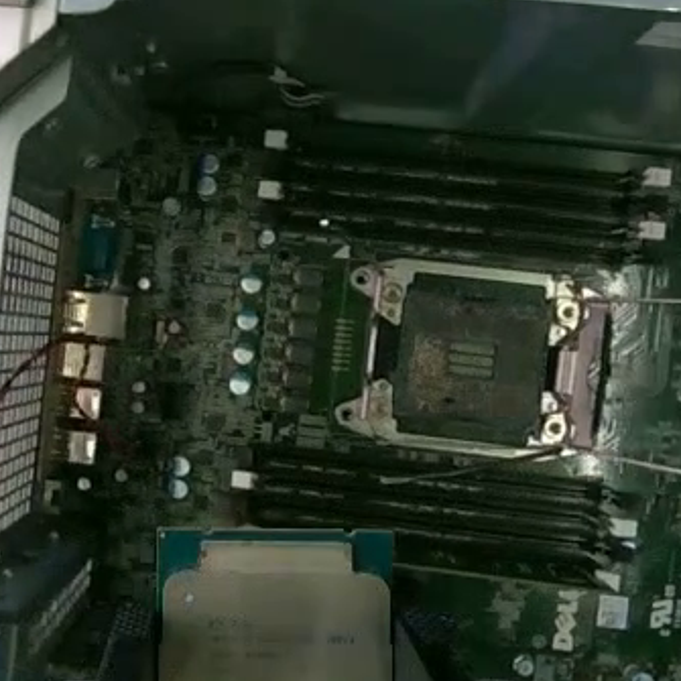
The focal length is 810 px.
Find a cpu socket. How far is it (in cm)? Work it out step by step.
Location: (484, 358)
Edge pixels: (367, 348), (599, 372)
Apparent span = √((599 - 367)² + (372 - 348)²) = 233 px
Real span ≈ 9.3 cm
Distance from the camera = focal length · real span / apparent span = 810 · 9.3 / 233 = 32.3 cm
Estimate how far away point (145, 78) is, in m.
0.29
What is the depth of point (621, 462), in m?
0.32
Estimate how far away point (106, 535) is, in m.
0.34
